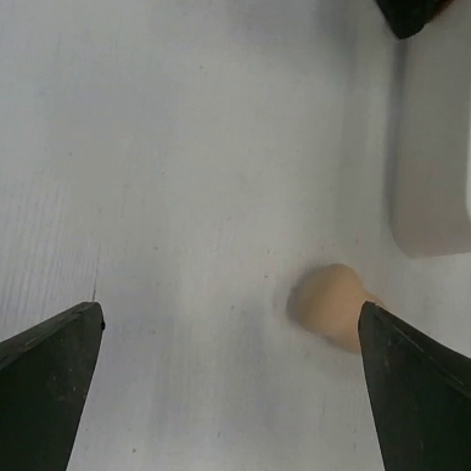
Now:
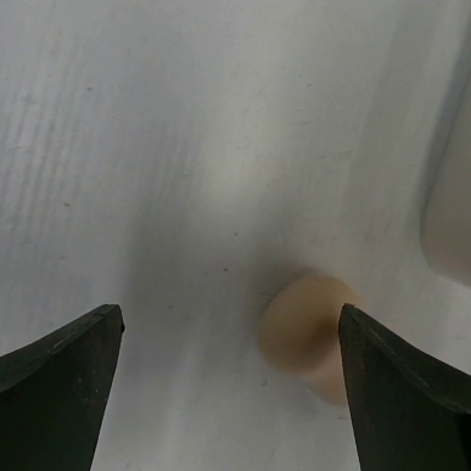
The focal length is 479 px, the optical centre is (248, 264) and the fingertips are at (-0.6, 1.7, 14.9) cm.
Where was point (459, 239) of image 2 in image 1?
[415, 224]
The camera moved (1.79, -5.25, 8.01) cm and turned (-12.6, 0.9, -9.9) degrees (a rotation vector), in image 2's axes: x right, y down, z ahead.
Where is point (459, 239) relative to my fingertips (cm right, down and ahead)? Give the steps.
In image 1: (415, 224)
Lens distortion: small
Without the rotation = (415, 224) rotated by (12.6, -0.9, 9.9) degrees = (426, 146)
Shift in y = 146 − 239 = -93 px
Pixels from centre = 146 − 264 = -118 px
Depth = (focal length × move down − pixels from centre × move ahead) ÷ shift = (479 × (-5.25) − (-118) × 8.01) ÷ (-93) = (-2514.75 − (-945.18)) ÷ (-93) = -1569.57 ÷ (-93) = 16.9 cm
Right of the camera = (x − centre x) × depth ÷ focal length = (459 − 248) × 16.9 ÷ 479 = 7.4 cm
Down from the camera = (y − centre y) × depth ÷ focal length = (239 − 264) × 16.9 ÷ 479 = -0.9 cm
Offset = (right, down, depth) − fingertips = (7.4, -0.9, 16.9) − (-0.6, 1.7, 14.9) = (8.0, -2.6, 2.0) cm
Between the fingers? no
